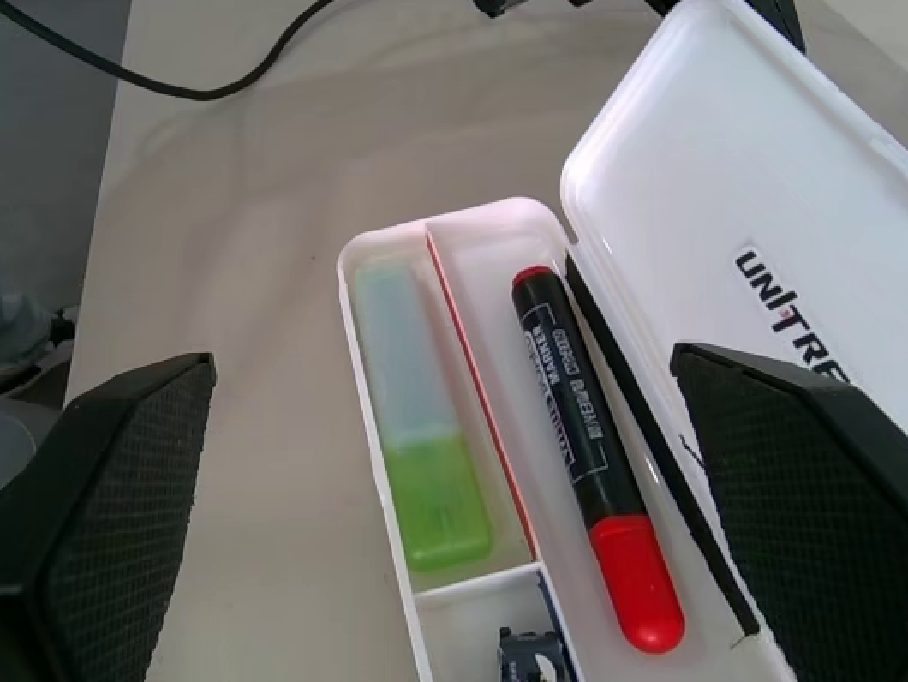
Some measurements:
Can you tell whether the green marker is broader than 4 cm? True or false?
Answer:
false
